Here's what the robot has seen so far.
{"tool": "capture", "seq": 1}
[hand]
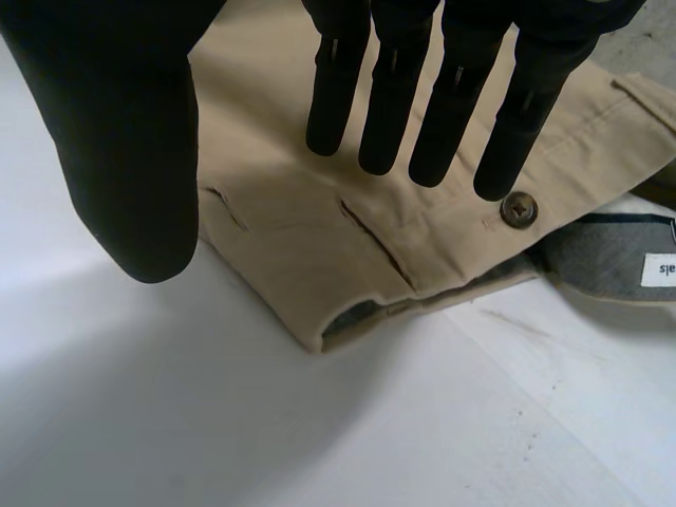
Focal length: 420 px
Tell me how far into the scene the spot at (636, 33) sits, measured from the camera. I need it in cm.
Close to 53.1 cm.
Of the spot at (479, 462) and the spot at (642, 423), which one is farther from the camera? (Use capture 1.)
The spot at (642, 423), by depth.
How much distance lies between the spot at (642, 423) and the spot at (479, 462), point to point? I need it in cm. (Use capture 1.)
~9.6 cm
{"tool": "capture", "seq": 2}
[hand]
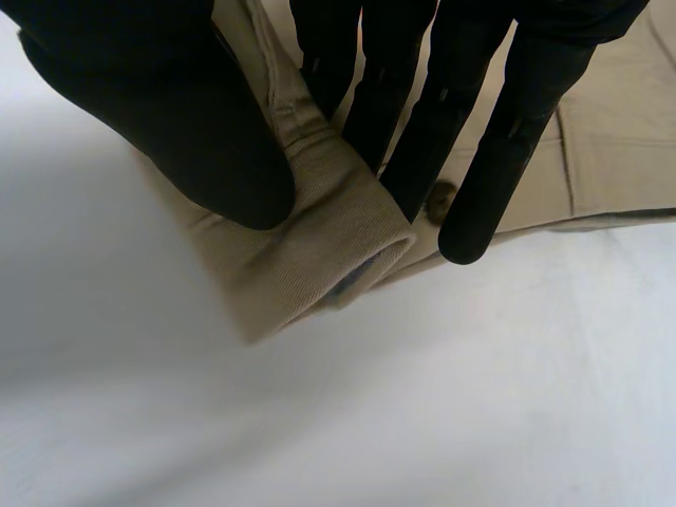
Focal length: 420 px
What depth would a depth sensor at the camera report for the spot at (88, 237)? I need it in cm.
The spot at (88, 237) sits about 16.1 cm away.
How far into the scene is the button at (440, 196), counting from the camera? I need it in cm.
Looks like 18.3 cm.
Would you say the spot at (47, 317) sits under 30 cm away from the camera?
Yes.
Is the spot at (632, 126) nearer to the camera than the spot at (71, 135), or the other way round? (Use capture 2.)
The spot at (71, 135) is the nearer one.
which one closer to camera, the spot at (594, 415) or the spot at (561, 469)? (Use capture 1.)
It looks like the spot at (561, 469) is nearer.
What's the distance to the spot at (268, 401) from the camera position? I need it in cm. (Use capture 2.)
Depth: 16.1 cm.
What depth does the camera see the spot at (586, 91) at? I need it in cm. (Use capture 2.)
It's 22.0 cm away.
